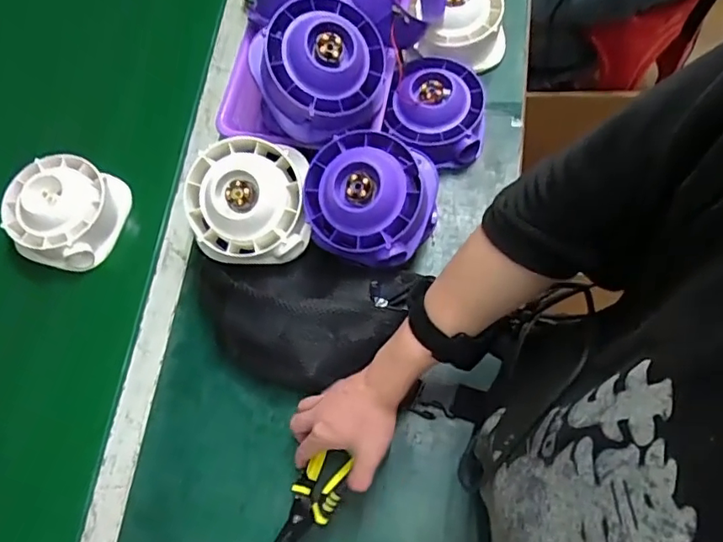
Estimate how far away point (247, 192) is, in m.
0.597
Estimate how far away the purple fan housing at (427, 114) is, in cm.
69.6
